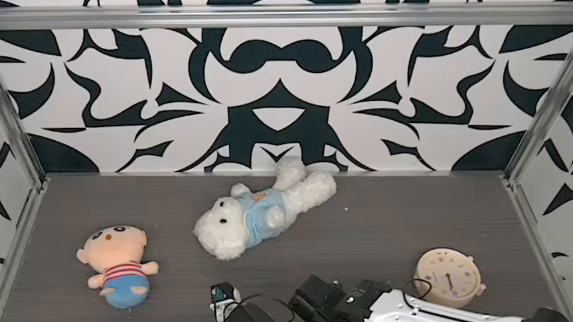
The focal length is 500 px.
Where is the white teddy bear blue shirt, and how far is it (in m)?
(234, 222), 1.024 m
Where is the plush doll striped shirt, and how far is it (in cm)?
(119, 250), 99.0 cm
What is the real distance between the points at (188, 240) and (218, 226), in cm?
8.2
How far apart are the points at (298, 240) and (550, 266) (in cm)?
57.3
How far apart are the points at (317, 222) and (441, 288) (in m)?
0.29
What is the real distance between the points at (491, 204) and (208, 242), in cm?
69.4
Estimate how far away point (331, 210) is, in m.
1.08
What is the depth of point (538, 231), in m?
1.19
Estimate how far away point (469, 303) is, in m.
1.00
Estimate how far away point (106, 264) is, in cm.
98.9
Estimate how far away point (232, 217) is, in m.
1.03
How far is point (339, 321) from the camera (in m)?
0.66
